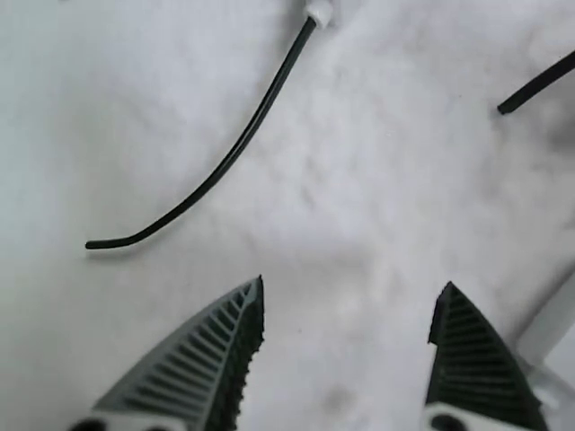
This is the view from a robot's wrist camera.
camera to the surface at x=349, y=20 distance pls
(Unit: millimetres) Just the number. 145
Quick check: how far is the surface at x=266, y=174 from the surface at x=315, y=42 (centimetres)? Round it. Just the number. 5
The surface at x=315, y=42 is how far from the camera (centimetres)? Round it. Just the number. 15
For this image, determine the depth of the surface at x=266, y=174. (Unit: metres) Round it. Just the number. 0.15
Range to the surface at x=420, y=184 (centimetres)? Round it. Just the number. 14
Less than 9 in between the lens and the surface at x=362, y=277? yes
